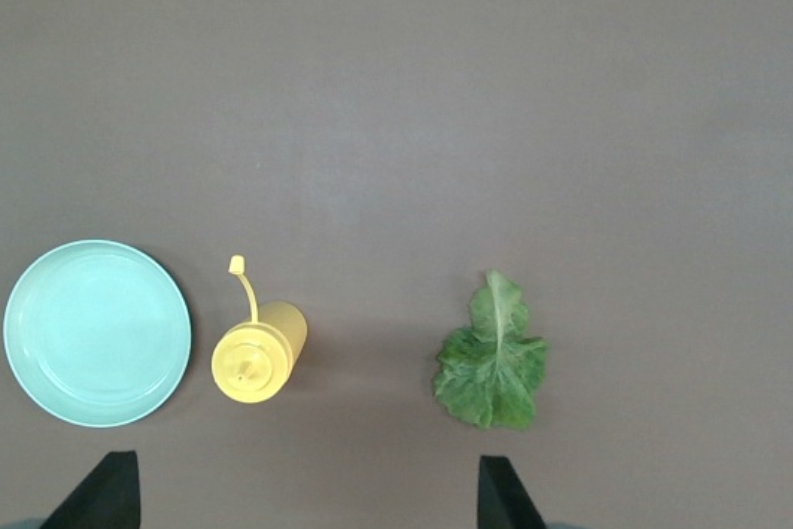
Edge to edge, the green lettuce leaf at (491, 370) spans 108 millimeters.
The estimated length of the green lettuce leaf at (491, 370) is 157 millimeters.
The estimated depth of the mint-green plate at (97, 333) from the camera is 617 millimeters.
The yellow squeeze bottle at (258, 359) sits 449 millimeters from the camera.
